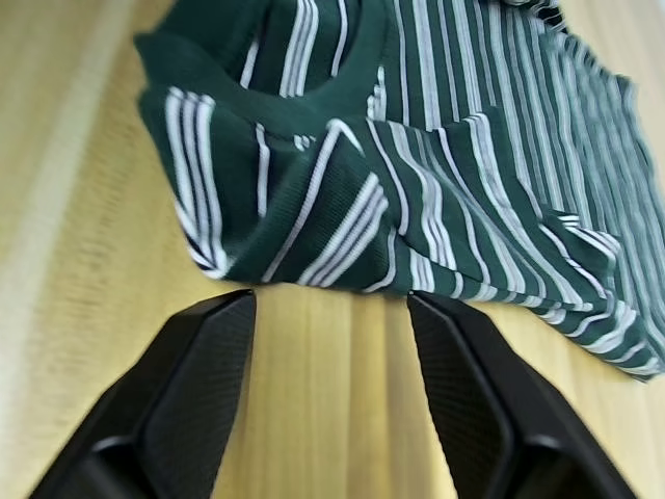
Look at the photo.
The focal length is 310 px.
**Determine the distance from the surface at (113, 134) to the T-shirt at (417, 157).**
11.9 centimeters

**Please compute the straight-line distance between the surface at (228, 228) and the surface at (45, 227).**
5.0 centimeters

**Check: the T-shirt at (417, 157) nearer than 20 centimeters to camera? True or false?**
True

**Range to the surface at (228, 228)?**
10.3 centimeters

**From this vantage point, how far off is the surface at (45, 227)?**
9.0 centimeters

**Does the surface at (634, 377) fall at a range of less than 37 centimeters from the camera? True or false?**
True

